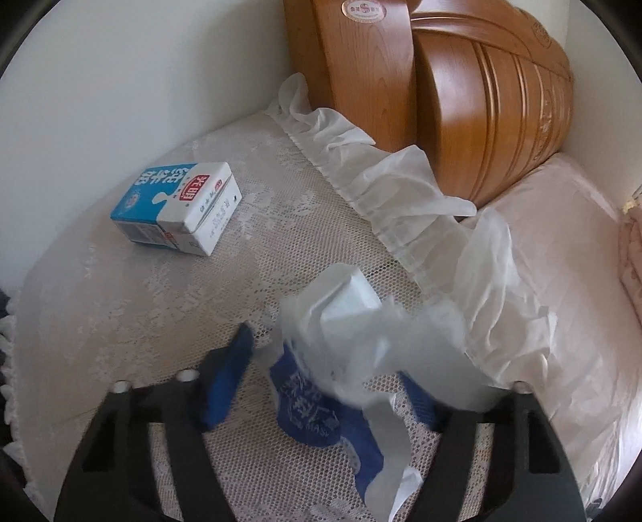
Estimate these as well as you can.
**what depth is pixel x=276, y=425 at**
113 millimetres

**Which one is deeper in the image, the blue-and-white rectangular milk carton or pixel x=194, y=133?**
pixel x=194, y=133

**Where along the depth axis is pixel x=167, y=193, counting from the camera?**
153 millimetres

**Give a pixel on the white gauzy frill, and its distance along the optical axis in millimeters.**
x=401, y=193, 174 millimetres

